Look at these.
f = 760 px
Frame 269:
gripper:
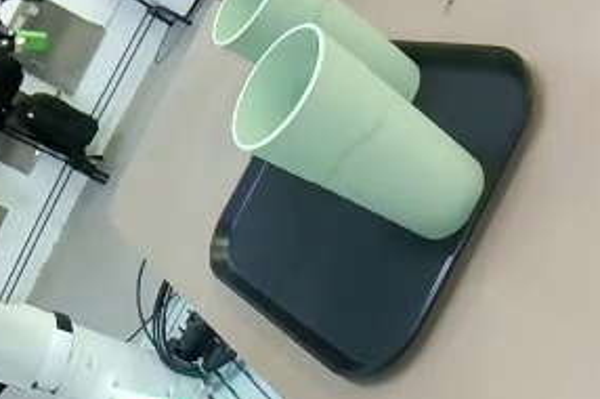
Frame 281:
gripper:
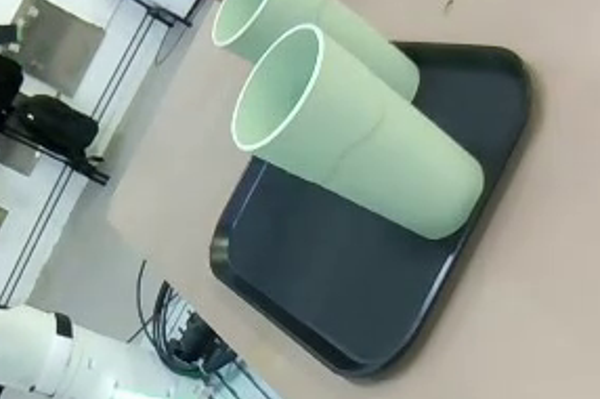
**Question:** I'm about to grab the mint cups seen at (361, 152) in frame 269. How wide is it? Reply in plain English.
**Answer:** My estimate is 7.6cm.

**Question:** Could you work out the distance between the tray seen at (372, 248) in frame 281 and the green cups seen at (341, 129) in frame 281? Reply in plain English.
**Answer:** Somewhere around 16.8cm.

